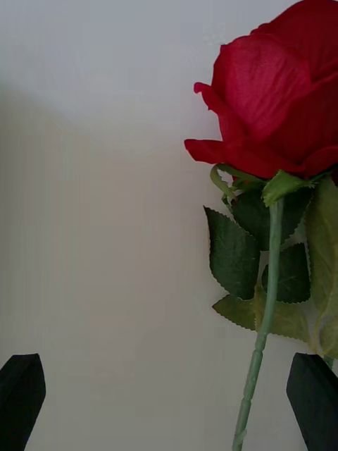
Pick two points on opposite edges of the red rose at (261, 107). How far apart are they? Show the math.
True size ≈ 5.9 cm
Edge pixels: (261, 25), (261, 177)
Apparent size = 177 - 25 = 152 px
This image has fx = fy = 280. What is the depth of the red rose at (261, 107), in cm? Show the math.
Depth = focal length * true size / apparent size = 280 * 5.9 / 152 = 10.9 cm
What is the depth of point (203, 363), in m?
0.18
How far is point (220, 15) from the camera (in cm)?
16.3
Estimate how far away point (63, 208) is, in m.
0.17
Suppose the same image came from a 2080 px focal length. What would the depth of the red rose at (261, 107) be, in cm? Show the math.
Depth = focal length * true size / apparent size = 2080 * 5.9 / 152 = 80.7 cm
